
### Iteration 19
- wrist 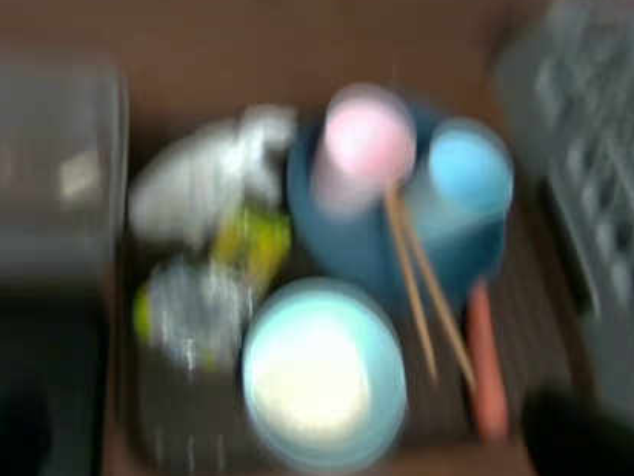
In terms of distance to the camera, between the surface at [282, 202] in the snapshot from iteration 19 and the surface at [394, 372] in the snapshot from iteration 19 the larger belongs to the surface at [282, 202] in the snapshot from iteration 19.

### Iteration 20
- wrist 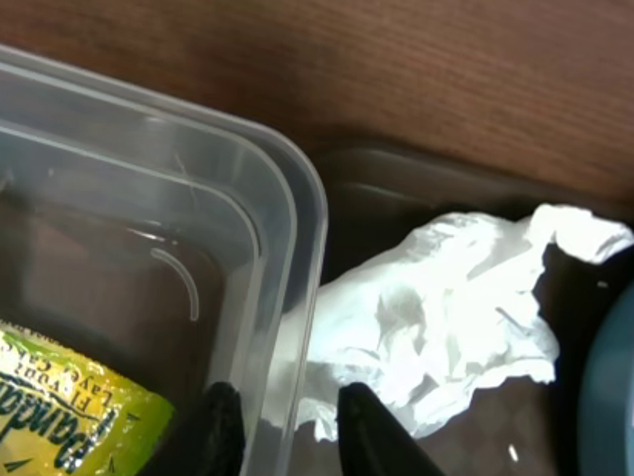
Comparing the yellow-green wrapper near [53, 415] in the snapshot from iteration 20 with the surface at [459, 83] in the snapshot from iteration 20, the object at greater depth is the surface at [459, 83] in the snapshot from iteration 20.
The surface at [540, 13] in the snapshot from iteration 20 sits ten inches from the camera.
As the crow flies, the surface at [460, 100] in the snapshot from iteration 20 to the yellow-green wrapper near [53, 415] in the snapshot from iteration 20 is eight inches.
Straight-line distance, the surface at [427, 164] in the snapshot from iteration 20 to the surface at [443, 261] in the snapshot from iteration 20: two inches.
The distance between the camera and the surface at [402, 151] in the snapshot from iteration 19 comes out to sixteen inches.
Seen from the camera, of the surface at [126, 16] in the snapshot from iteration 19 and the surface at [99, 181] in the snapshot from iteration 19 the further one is the surface at [126, 16] in the snapshot from iteration 19.
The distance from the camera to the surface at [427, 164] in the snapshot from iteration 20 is nine inches.
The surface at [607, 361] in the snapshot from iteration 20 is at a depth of eight inches.
